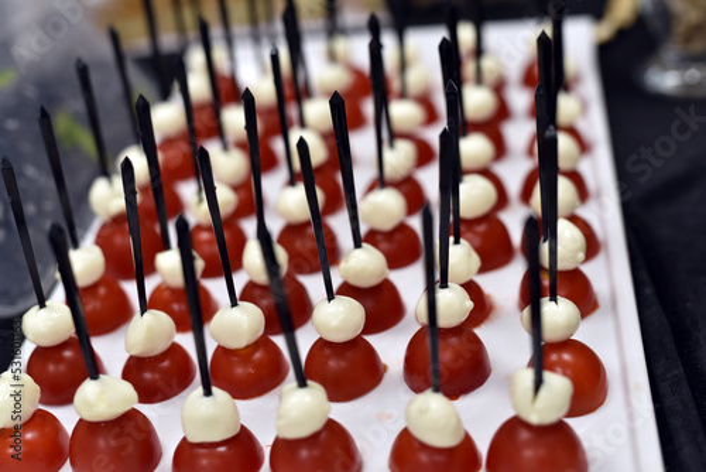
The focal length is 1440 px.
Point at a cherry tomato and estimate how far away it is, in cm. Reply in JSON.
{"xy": [451, 362], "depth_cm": 48.1}
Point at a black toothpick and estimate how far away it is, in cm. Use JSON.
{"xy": [431, 296], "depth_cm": 43.7}
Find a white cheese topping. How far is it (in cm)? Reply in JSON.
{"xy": [103, 399], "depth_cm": 45.5}
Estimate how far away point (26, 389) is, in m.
0.466
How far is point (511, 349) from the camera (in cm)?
50.5
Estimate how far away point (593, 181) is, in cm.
61.5
